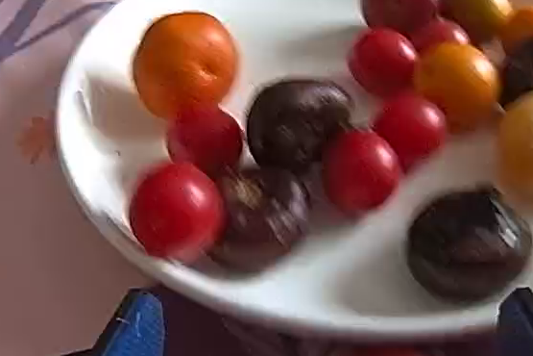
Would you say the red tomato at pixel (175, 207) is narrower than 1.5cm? No.
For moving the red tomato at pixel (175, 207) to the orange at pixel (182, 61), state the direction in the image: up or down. Up.
